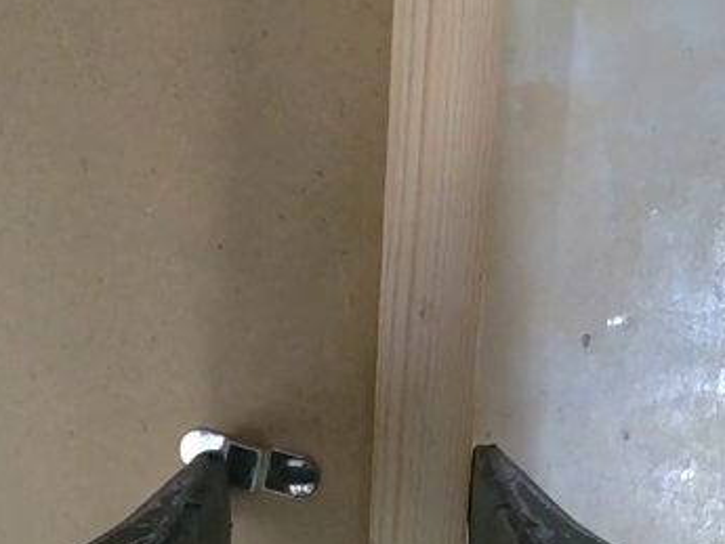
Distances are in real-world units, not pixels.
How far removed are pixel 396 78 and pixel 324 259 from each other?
31 mm

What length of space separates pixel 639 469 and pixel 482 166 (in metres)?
0.06

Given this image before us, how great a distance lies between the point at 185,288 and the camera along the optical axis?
15.3 centimetres

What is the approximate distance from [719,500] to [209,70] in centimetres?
11.2

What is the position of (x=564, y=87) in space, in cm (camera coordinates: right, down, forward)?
(3.2, -2.9, 14.5)

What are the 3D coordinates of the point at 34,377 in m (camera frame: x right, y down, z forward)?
(-0.056, 0.018, 0.155)

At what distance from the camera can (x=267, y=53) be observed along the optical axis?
14.6cm

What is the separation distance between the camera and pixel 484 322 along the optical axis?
0.499ft

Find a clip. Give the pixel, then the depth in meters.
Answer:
(253, 465), 0.152 meters

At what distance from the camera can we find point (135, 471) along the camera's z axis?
157 mm

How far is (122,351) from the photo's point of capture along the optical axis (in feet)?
0.51

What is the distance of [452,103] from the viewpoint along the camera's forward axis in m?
0.14

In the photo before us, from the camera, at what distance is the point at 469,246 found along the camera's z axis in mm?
145

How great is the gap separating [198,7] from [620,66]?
67 mm

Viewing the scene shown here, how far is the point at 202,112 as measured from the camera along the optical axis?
0.15 metres
